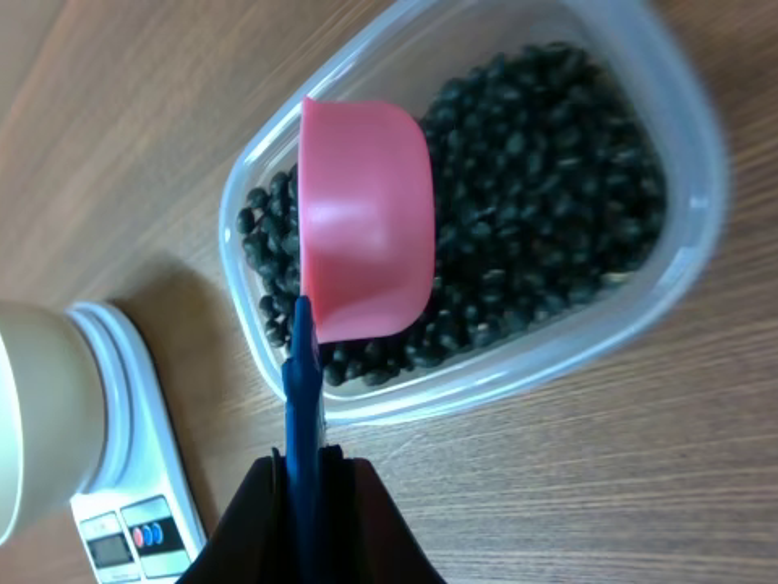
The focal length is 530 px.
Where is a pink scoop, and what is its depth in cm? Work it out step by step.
Location: (363, 159)
Opposite edges: (366, 103), (366, 336)
Apparent size = 336 − 103 = 233 px
True size ≈ 6.1 cm
Distance from the camera = focal length × true size ÷ apparent size = 530 × 6.1 ÷ 233 = 13.9 cm
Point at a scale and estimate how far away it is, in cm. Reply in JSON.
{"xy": [136, 518], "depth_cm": 37.3}
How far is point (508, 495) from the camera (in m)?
0.221
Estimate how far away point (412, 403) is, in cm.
16.7
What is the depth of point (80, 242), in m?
0.449
